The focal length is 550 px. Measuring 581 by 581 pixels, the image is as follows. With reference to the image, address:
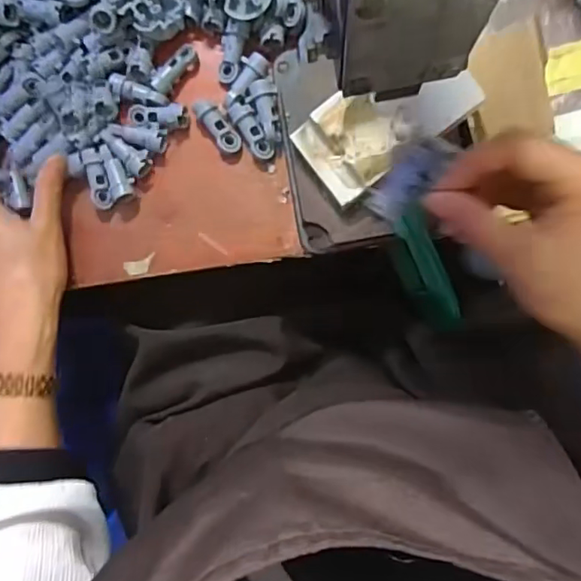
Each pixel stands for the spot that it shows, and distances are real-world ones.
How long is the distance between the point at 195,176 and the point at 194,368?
153mm

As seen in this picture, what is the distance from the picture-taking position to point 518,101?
13.71 inches

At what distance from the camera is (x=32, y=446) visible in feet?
1.16

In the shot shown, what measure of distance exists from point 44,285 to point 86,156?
0.10 metres

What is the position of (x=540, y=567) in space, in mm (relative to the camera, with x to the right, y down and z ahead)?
(86, 95, 202)

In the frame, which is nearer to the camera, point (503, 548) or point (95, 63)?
point (503, 548)

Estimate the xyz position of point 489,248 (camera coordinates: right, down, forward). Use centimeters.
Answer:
(9.6, -2.2, 27.6)

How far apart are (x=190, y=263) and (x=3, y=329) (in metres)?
0.13

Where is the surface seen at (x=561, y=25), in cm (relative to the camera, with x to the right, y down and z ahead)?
(18.9, -18.9, 39.4)

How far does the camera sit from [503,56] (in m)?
0.35

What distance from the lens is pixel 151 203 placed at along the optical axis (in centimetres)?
40.1

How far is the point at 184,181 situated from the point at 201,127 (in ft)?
0.14

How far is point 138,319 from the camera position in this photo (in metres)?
0.48

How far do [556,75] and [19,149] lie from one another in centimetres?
38.9

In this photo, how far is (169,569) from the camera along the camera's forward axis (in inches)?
8.25

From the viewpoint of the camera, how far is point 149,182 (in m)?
0.40

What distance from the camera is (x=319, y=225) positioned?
365mm

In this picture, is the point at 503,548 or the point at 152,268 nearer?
the point at 503,548

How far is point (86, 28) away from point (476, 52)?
10.82 inches

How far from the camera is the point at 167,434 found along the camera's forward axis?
433 mm
